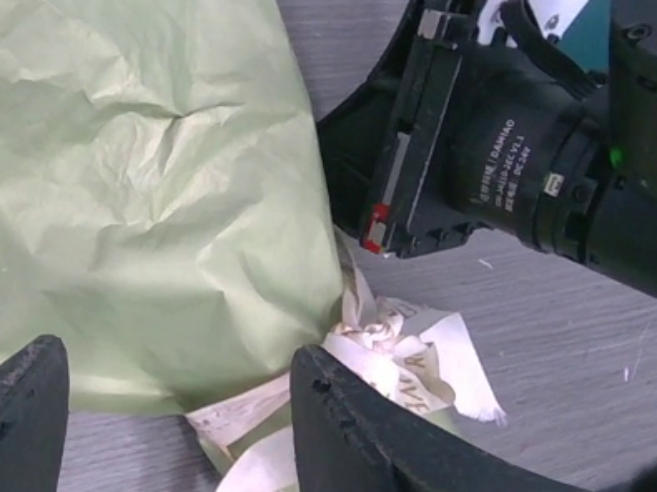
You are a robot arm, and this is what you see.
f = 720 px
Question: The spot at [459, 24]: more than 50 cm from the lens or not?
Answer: No

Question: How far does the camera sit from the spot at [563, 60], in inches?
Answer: 10.6 in

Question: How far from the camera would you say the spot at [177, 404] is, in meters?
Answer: 0.282 m

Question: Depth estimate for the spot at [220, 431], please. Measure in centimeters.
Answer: 28.5 cm

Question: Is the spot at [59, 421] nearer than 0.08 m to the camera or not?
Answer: No

